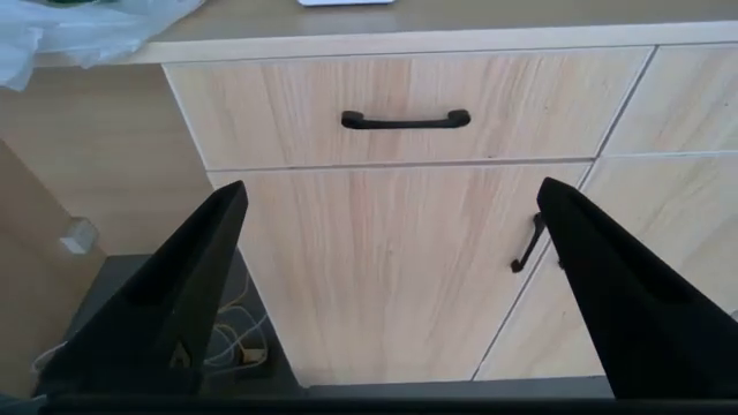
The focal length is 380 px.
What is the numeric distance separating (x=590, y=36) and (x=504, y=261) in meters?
0.37

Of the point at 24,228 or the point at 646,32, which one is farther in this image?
the point at 24,228

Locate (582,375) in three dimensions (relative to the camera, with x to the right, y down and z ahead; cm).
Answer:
(67.1, 52.8, 116.4)

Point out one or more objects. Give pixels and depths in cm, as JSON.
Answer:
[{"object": "drawer handle", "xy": [404, 123], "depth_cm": 37.3}]

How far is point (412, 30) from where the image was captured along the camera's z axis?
32.6 cm

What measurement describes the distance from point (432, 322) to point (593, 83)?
1.760ft

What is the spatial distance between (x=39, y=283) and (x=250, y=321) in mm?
580

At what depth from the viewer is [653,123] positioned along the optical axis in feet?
1.38

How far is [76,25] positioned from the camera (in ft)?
0.96

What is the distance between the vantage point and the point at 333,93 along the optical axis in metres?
0.36

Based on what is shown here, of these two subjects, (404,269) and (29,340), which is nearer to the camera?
(404,269)

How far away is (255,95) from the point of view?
1.145 feet

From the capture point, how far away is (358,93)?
35.9cm

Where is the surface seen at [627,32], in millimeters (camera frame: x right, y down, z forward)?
(235, -156, 338)

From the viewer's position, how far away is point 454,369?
1007mm

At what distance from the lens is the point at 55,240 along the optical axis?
109.3cm

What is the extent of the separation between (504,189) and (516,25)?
0.21 meters
